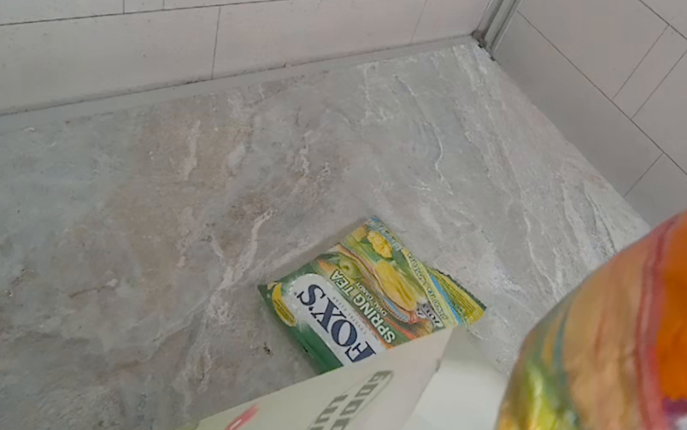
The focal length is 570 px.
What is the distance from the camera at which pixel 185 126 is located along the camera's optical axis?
22.85 inches

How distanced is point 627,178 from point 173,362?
0.649m

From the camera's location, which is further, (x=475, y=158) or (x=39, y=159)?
(x=475, y=158)

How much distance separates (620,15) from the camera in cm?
72.8

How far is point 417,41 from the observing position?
0.830 m

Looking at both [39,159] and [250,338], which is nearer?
[250,338]

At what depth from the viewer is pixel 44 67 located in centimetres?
54.6

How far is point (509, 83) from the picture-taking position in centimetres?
80.6

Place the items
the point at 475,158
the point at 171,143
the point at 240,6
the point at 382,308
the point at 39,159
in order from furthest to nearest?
the point at 475,158
the point at 240,6
the point at 171,143
the point at 39,159
the point at 382,308

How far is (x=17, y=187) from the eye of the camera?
1.611 feet

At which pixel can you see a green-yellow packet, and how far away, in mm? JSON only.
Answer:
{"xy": [369, 303], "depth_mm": 475}

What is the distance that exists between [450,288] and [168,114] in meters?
0.318

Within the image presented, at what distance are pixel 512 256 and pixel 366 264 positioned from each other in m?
0.187

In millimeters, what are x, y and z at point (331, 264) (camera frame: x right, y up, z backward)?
(-8, -39, -492)

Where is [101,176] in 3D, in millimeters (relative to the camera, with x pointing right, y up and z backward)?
(-208, 33, -519)

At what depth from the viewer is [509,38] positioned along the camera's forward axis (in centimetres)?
87.7

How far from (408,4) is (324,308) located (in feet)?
1.510

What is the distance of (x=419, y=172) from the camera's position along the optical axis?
2.091ft
